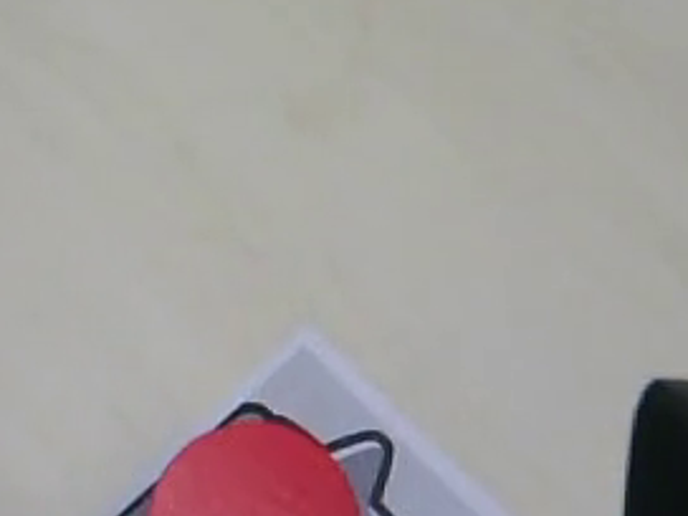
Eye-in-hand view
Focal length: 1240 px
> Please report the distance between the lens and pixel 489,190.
29.3 centimeters
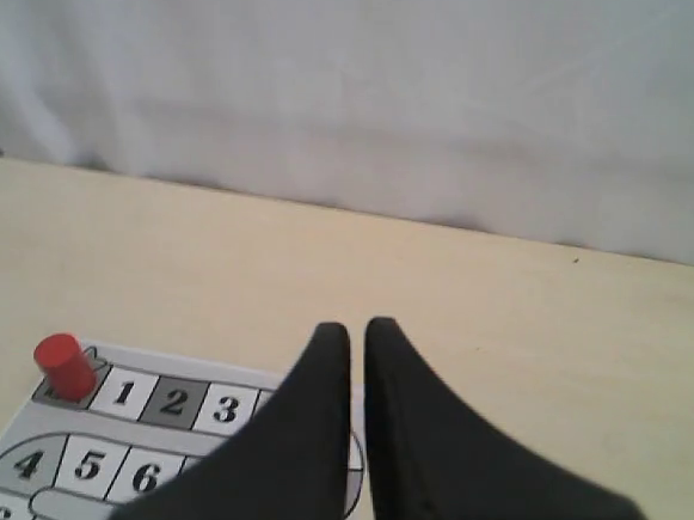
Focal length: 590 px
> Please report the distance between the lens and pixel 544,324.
58.6 centimeters
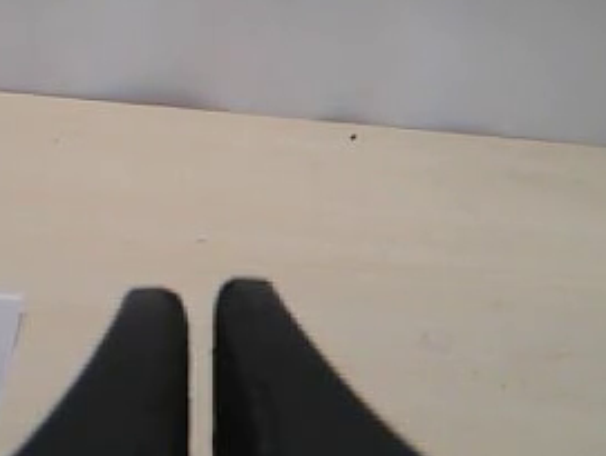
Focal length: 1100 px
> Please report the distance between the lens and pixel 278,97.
72.4 centimeters
